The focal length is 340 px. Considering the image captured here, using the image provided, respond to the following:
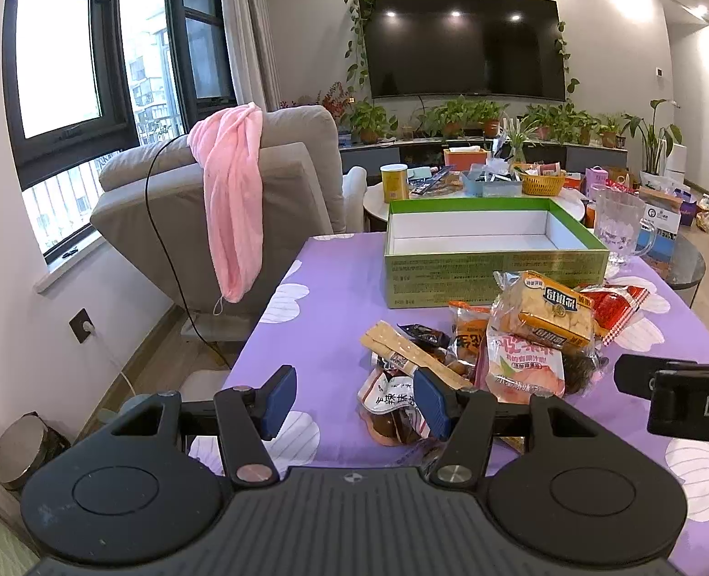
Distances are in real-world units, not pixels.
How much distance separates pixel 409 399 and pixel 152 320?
4.308 feet

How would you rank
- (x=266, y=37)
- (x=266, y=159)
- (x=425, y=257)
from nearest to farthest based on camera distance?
(x=425, y=257)
(x=266, y=159)
(x=266, y=37)

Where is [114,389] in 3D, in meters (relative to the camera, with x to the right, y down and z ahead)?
(-0.838, 0.349, 0.936)

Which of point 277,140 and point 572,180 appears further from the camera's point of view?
point 572,180

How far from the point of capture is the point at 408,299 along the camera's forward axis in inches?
15.28

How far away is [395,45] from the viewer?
2.060 m

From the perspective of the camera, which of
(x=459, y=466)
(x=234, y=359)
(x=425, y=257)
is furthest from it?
(x=234, y=359)

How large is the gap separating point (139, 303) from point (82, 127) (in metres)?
0.746

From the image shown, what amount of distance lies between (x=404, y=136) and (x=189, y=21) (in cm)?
177.5

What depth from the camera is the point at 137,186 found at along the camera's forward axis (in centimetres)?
59.8

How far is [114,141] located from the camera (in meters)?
1.049

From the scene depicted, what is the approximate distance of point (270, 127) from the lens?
2.026ft

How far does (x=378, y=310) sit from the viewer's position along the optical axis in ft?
1.310

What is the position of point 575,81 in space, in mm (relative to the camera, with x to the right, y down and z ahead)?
(1794, -1689, 1957)

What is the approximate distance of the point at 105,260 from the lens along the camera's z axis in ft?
3.174

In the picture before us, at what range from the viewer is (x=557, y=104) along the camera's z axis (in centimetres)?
210.7

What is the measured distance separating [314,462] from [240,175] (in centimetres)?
48.3

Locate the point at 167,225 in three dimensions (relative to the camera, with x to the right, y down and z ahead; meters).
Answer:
(-0.382, -0.130, 0.615)

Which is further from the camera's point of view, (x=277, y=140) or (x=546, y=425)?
(x=277, y=140)

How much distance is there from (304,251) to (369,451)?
15.45 inches

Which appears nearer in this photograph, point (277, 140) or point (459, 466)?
point (459, 466)

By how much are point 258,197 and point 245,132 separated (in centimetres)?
14.8

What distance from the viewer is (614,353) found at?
0.900ft
